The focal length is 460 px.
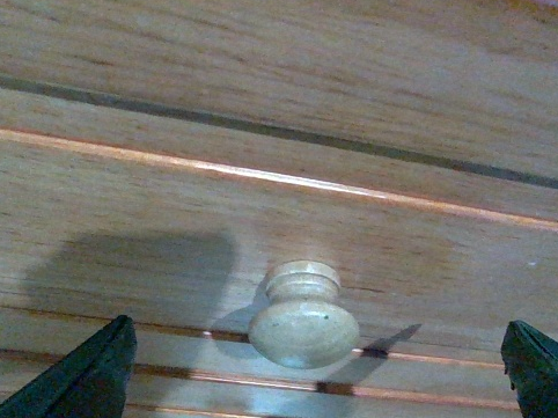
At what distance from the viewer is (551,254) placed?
9.9 cm

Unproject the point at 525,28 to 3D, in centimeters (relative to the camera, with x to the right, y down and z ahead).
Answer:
(3.3, -2.4, 6.3)

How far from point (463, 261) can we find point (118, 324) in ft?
0.24

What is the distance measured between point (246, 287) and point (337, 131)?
49mm

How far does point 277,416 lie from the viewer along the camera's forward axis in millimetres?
186

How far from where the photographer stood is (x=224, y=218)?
0.290ft

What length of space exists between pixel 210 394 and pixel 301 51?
0.14 meters

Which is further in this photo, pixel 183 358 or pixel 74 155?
pixel 183 358

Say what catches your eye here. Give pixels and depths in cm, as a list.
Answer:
- small round knob (302, 317): 8.9 cm
- drawer (139, 221): 8.9 cm

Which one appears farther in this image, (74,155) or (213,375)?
(213,375)

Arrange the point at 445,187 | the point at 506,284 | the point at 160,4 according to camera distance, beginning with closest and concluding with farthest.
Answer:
the point at 160,4, the point at 445,187, the point at 506,284

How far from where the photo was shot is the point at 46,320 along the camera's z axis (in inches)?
4.80

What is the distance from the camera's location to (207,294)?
0.364 ft

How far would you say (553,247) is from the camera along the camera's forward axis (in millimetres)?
97

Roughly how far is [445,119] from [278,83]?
0.03 meters

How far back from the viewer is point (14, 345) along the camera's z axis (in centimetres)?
13.6

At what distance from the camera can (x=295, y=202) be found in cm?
8.5

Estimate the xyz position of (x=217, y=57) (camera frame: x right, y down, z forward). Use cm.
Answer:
(-0.9, -2.1, 6.6)
